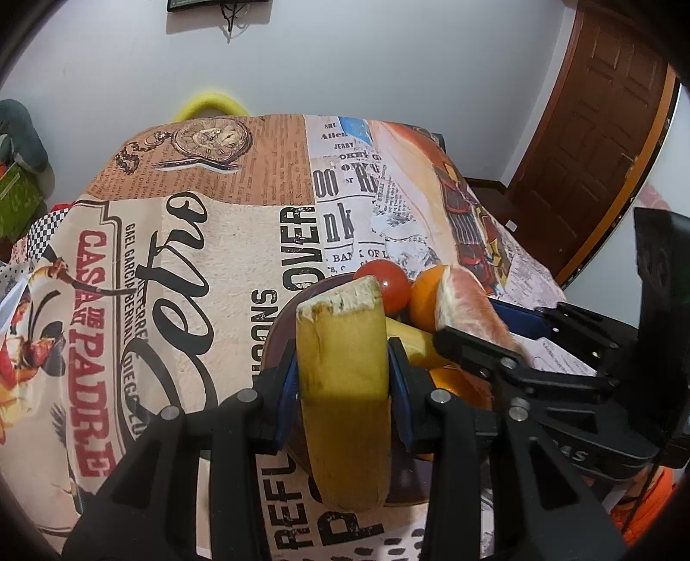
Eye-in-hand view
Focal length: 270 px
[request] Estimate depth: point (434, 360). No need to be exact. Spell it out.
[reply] Seventeen centimetres.
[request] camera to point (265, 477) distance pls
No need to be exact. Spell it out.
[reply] Thirteen centimetres.
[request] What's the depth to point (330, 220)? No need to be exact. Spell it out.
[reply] Thirty centimetres.
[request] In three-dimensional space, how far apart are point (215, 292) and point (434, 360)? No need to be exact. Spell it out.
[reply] Nineteen centimetres.
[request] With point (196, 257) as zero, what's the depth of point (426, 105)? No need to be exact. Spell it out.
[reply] Ninety-four centimetres.
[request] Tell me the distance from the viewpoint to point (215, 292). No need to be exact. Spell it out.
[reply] Twenty-one centimetres.
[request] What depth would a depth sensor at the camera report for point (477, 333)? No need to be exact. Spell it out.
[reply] Fourteen centimetres.
